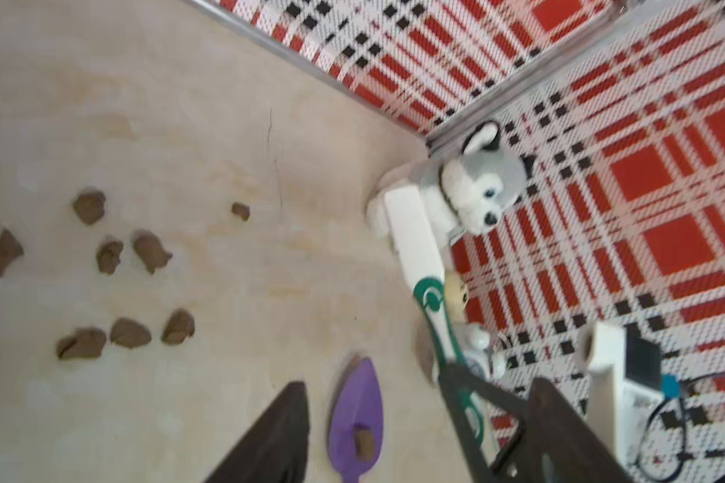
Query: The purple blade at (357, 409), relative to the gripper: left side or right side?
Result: left
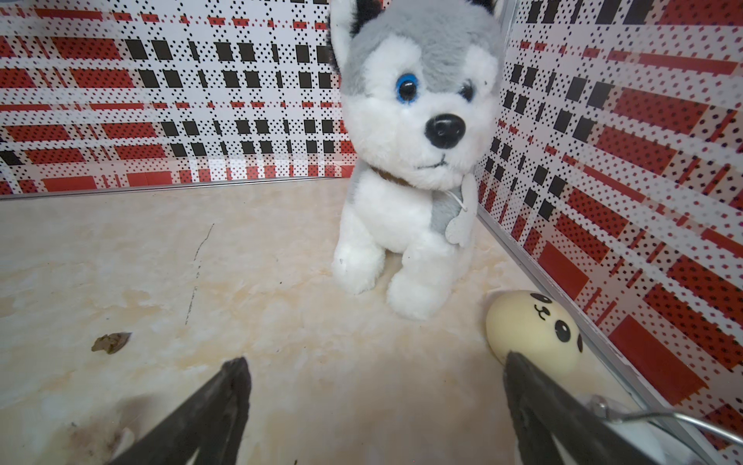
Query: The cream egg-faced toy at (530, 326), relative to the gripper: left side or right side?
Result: right
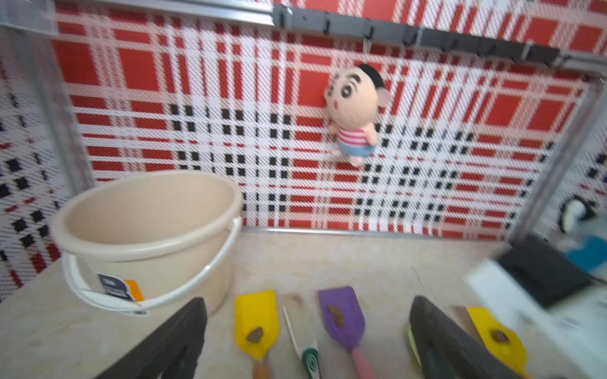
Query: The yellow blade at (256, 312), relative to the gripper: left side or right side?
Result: left
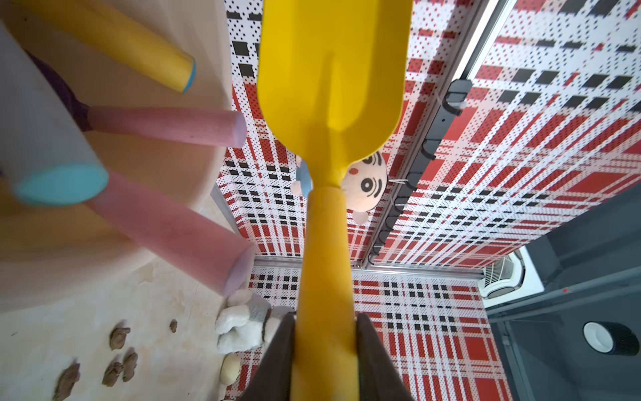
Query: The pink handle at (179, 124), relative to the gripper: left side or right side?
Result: left
